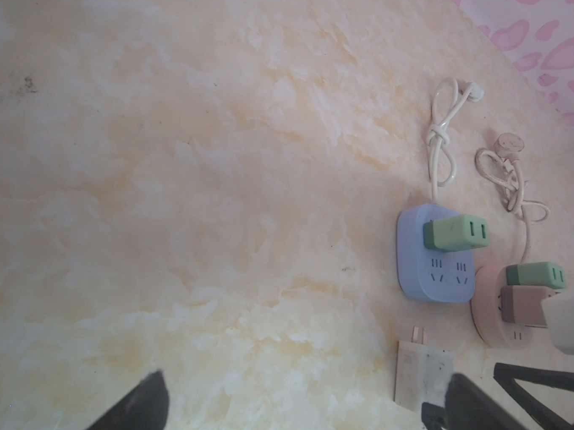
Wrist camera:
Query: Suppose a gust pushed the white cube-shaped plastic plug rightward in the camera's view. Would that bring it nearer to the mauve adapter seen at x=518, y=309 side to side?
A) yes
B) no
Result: A
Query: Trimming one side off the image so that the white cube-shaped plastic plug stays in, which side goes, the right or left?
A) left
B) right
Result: A
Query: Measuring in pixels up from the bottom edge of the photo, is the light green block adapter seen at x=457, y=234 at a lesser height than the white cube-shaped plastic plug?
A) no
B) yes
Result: A
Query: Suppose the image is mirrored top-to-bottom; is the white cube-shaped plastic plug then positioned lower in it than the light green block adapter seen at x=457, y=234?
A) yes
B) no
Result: B
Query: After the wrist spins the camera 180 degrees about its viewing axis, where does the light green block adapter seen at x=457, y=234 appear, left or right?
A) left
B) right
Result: A
